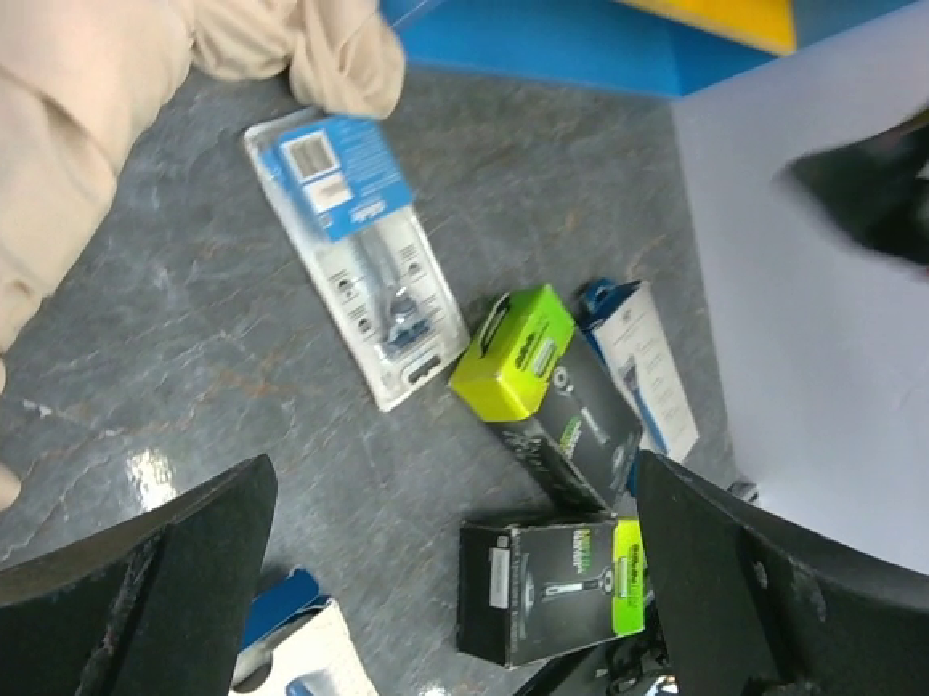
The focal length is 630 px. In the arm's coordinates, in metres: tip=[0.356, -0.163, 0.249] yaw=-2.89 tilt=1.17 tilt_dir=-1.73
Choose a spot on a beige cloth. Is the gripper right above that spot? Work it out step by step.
Beige cloth: at (50, 84)
Going straight down, the gripper lands at: (142, 468)
Gap right in the image ≈ -0.062 m
Gap up in the image ≈ 0.161 m
Image right, in the arm's axes = (cos(yaw), sin(yaw)) = (cos(-2.89), sin(-2.89)) = (-0.969, -0.249)
Image up, in the arm's axes = (-sin(yaw), cos(yaw)) = (0.249, -0.969)
Move = gap right × image right + gap up × image up = -0.062 × (-0.969, -0.249) + 0.161 × (0.249, -0.969) = (0.100, -0.141) m
Goal = tip + move = (0.356, -0.163) + (0.100, -0.141) = (0.456, -0.304) m
Length of the move = √(0.100² + (-0.141)²) = 0.173 m
Lined up (within 0.02 m)? 0.173 ≥ 0.02, so no
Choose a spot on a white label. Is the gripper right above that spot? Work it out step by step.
White label: at (499, 557)
Going straight down, the gripper lands at: (142, 468)
Gap right in the image ≈ 0.230 m
Gap up in the image ≈ -0.063 m
Image right, in the arm's axes = (cos(yaw), sin(yaw)) = (cos(-2.89), sin(-2.89)) = (-0.969, -0.249)
Image up, in the arm's axes = (-sin(yaw), cos(yaw)) = (0.249, -0.969)
Move = gap right × image right + gap up × image up = 0.230 × (-0.969, -0.249) + (-0.063) × (0.249, -0.969) = (-0.239, 0.004) m
Goal = tip + move = (0.356, -0.163) + (-0.239, 0.004) = (0.117, -0.159) m
Length of the move = √((-0.239)² + 0.004²) = 0.239 m
Lined up (within 0.02 m)? 0.239 ≥ 0.02, so no
